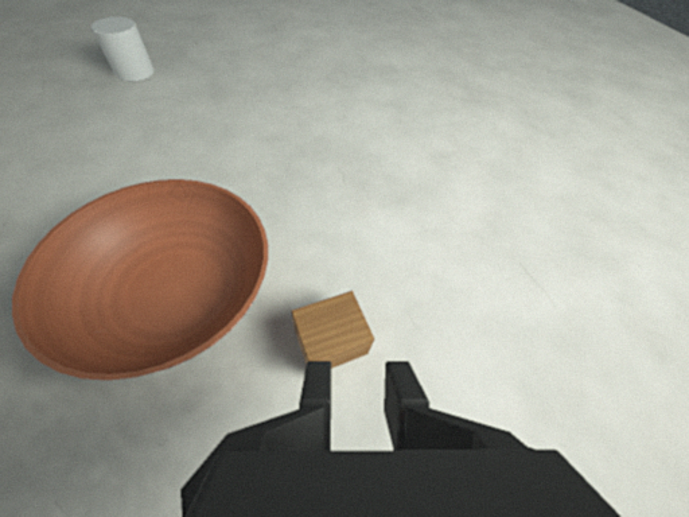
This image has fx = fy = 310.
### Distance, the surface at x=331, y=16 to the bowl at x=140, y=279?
Approximately 51.2 centimetres.

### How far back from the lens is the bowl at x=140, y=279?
It's 22.7 centimetres away.

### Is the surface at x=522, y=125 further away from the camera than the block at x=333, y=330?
Yes.

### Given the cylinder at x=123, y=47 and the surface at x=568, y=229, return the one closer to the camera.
That would be the surface at x=568, y=229.

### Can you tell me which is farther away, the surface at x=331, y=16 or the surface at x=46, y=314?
The surface at x=331, y=16.

